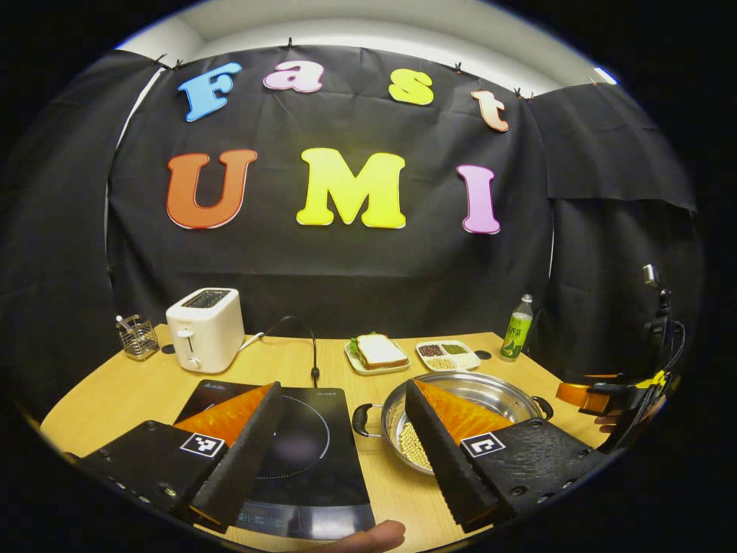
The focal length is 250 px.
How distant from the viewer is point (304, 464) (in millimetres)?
203

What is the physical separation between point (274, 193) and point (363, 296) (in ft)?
1.498

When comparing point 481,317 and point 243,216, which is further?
point 481,317

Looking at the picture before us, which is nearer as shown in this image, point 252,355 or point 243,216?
point 252,355

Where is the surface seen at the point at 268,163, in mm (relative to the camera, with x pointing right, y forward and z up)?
(-302, 638, 401)

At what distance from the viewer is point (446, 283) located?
0.808 meters

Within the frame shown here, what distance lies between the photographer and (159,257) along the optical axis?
1.891 feet

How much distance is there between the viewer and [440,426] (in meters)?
0.090

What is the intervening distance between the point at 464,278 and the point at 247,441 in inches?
33.20

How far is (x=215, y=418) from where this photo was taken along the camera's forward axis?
0.082 metres

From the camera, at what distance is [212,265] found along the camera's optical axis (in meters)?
0.642

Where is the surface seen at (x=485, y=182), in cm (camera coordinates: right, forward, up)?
(43.7, 77.2, 39.2)

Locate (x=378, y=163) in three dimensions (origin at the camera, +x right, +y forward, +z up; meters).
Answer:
(0.037, 0.709, 0.411)

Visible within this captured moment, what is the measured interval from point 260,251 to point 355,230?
295 millimetres

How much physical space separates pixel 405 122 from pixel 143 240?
3.329ft

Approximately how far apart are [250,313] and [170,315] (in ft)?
1.136

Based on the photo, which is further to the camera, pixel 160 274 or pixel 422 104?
pixel 422 104

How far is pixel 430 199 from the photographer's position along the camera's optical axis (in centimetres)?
75.4

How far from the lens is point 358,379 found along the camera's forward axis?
48.5 cm

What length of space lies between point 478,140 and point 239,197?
0.899m

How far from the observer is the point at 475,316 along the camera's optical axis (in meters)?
0.843
